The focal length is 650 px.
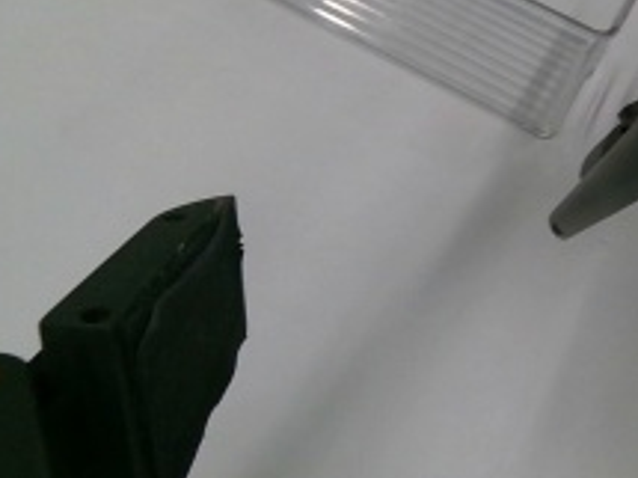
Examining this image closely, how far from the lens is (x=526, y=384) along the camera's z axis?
0.26 metres

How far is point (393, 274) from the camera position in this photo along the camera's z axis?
0.936 feet

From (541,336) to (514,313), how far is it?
0.02 m

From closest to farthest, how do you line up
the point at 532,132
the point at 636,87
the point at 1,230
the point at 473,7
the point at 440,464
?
the point at 440,464
the point at 1,230
the point at 532,132
the point at 636,87
the point at 473,7

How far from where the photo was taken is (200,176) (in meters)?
0.31

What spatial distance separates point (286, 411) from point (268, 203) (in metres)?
0.10

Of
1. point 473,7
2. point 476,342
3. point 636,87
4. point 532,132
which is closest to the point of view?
point 476,342

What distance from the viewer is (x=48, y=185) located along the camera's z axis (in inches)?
11.92

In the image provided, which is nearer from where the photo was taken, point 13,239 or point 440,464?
point 440,464

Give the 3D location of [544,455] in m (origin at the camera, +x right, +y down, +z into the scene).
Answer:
(0.090, 0.087, 0.245)

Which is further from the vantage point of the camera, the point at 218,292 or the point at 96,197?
the point at 96,197

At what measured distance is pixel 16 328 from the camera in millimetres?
267

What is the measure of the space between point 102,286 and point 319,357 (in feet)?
0.62

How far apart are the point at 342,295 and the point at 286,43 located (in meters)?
0.15

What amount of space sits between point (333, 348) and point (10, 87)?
7.87 inches

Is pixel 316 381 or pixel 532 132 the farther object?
pixel 532 132

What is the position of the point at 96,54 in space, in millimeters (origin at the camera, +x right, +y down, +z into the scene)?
(-109, -92, 345)

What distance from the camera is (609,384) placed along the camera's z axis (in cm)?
26.1

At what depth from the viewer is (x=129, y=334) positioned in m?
0.07

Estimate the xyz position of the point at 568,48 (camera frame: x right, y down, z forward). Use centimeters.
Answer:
(14.9, -11.4, 36.7)

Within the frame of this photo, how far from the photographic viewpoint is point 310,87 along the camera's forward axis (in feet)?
1.12

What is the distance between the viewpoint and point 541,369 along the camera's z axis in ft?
0.87

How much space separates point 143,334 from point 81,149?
259mm
